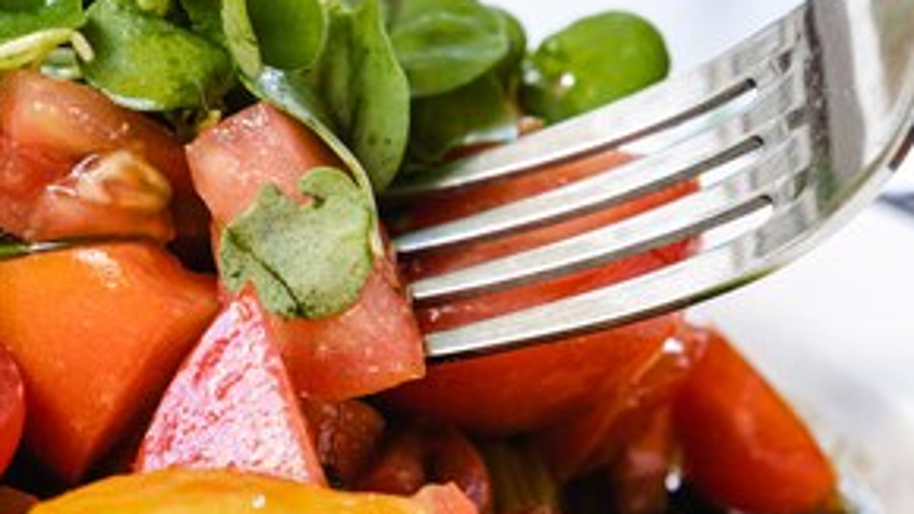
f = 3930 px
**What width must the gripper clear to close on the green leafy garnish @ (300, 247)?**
about 15 mm

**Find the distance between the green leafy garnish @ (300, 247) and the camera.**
about 417 mm

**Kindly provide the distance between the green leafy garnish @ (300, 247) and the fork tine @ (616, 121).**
about 51 mm

